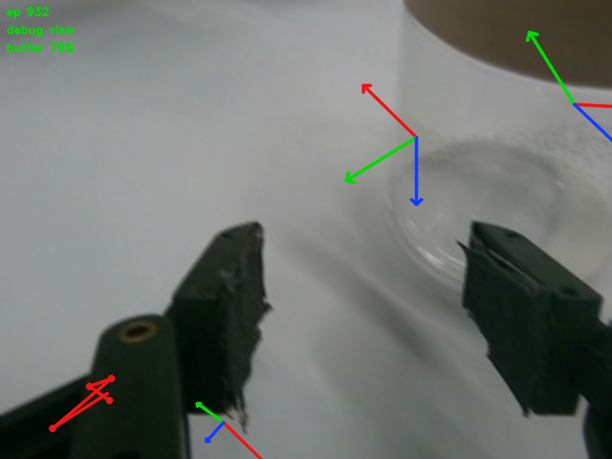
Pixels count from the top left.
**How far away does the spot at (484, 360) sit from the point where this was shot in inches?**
around 4.7 inches

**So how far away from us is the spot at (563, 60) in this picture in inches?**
around 2.7 inches

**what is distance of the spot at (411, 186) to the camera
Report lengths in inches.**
around 6.4 inches

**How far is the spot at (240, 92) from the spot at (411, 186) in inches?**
around 4.2 inches

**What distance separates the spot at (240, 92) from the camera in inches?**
around 8.5 inches

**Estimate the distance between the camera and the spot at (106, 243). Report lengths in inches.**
around 6.3 inches

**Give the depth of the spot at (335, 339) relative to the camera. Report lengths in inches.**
around 5.0 inches

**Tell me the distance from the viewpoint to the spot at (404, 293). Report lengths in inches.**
around 5.3 inches

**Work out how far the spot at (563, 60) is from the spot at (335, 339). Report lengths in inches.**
around 3.7 inches

